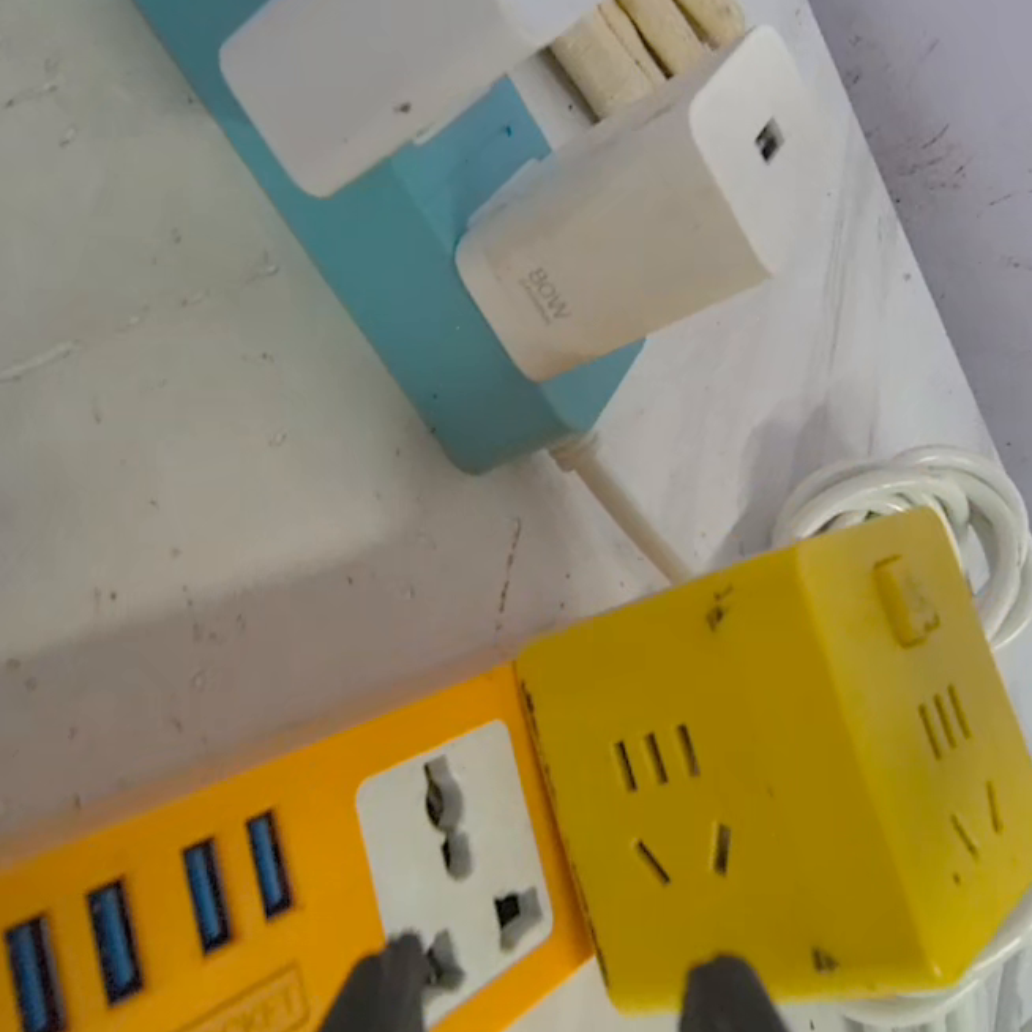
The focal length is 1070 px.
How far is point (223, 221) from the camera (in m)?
0.205
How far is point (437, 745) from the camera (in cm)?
16.9
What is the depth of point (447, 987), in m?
0.159
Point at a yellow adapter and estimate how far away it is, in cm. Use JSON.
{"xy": [799, 805], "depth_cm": 15.3}
